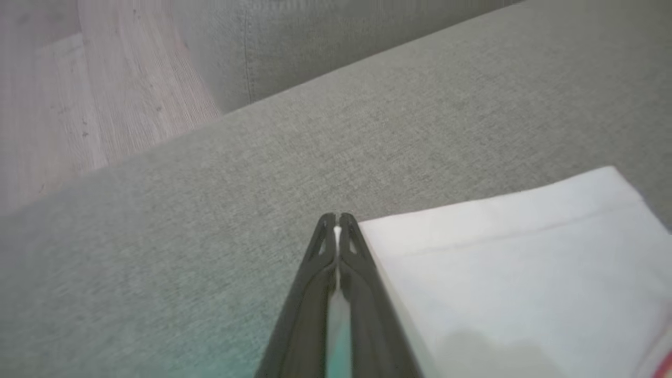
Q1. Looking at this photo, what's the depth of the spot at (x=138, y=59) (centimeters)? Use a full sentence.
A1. The distance from the camera to the spot at (x=138, y=59) is 59.0cm.

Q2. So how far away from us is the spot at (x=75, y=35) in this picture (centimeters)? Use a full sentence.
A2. In this image, the depth of the spot at (x=75, y=35) is roughly 60.8cm.

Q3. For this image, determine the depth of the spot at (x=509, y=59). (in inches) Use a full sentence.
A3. The range from the camera to the spot at (x=509, y=59) is 6.0in.

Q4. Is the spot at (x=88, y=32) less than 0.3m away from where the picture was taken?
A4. no

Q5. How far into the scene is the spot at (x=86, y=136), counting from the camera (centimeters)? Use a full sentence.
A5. In this image, the depth of the spot at (x=86, y=136) is roughly 52.1cm.

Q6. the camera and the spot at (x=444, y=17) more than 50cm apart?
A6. no

